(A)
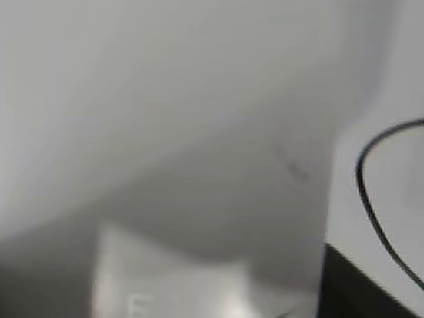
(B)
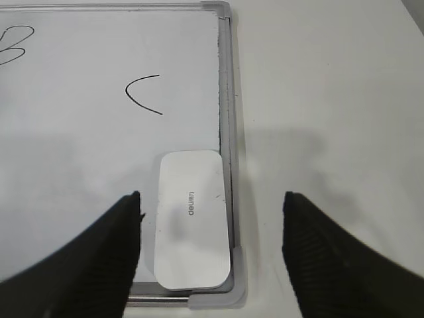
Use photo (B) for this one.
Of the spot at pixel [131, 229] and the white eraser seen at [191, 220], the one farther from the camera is the white eraser seen at [191, 220].
